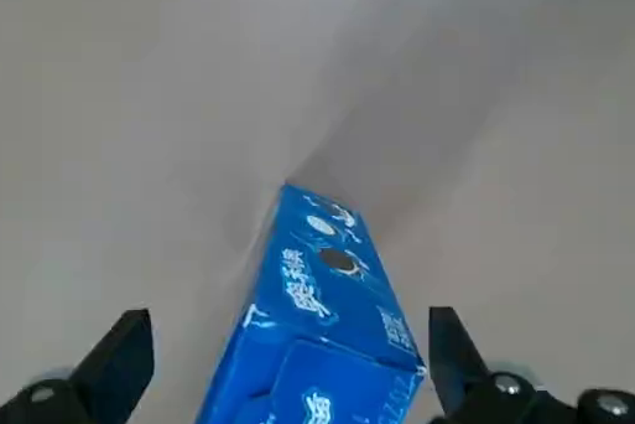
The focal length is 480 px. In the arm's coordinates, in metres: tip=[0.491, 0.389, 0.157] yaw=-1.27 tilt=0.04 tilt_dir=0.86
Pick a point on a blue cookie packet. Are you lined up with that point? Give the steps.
Blue cookie packet: pixel (326, 296)
Spot straight below the gripper: (294, 311)
Offset right in the picture ≈ 0.010 m
Offset up in the picture ≈ 0.006 m
Picture right, in the arm's axes = (cos(yaw), sin(yaw)) = (cos(-1.27), sin(-1.27)) = (0.296, -0.955)
Picture up, in the arm's axes = (-sin(yaw), cos(yaw)) = (0.955, 0.296)
Move = offset right × picture right + offset up × picture up = 0.010 × (0.296, -0.955) + 0.006 × (0.955, 0.296) = (0.009, -0.008) m
Goal = tip + move = (0.491, 0.389) + (0.009, -0.008) = (0.500, 0.381) m
Length of the move = √(0.009² + (-0.008)²) = 0.012 m
Lined up (within 0.02 m)? 0.012 < 0.02, so yes
